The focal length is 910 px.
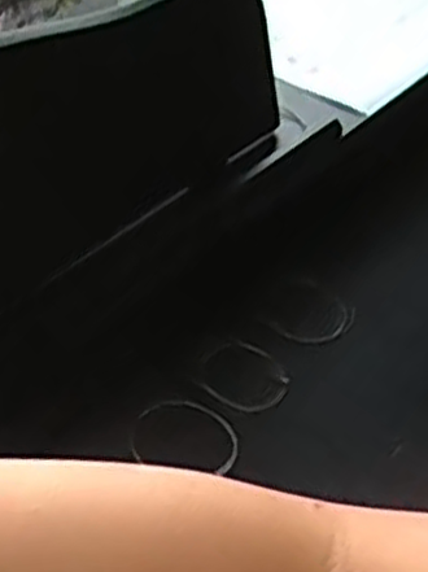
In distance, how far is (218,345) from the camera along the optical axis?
60.4cm

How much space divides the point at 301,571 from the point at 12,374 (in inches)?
16.85

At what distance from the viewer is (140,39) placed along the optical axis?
609mm

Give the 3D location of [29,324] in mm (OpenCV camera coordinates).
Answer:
(-136, 29, 663)

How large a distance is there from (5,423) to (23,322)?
0.274 feet

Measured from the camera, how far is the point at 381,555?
0.287 metres

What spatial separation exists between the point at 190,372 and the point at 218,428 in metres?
0.050

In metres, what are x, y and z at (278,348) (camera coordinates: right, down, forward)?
(0.043, 0.043, 0.619)

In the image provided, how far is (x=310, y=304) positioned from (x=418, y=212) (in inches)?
25.01

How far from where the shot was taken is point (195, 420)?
566 mm

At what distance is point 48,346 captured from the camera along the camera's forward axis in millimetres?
666

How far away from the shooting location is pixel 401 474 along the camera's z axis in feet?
1.945

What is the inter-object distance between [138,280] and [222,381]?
0.101 meters

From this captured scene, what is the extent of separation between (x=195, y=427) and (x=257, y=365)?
66 millimetres

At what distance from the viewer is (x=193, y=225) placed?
64.7 centimetres

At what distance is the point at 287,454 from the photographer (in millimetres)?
554

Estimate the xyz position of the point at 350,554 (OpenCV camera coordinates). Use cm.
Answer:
(4.4, 8.7, 29.1)

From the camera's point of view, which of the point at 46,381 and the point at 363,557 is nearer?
the point at 363,557

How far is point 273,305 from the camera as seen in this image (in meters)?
0.633

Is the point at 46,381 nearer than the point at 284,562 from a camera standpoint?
No
